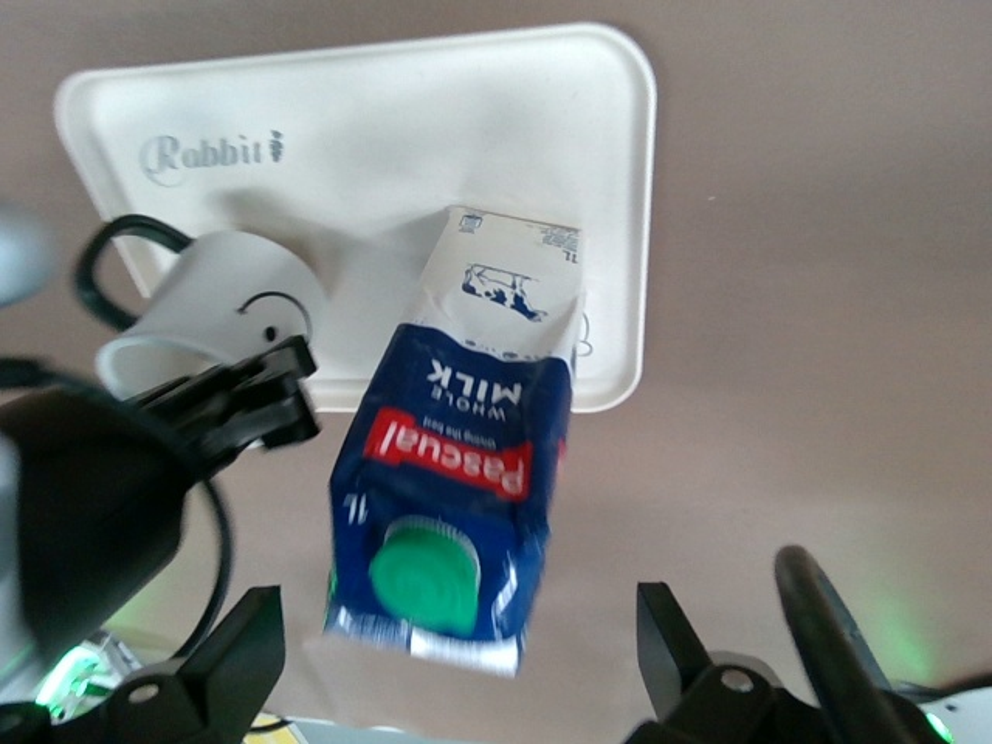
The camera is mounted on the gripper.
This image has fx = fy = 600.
1. Does the dark blue milk carton measure less than 5 centimetres from side to side? Reply YES or NO.
NO.
2. Find the real distance, not the image one, between the cup at (219, 303) and the dark blue milk carton at (467, 420). Round it.
15 centimetres.
3. Which is farther away in this picture, the cup or the dark blue milk carton?
The cup.
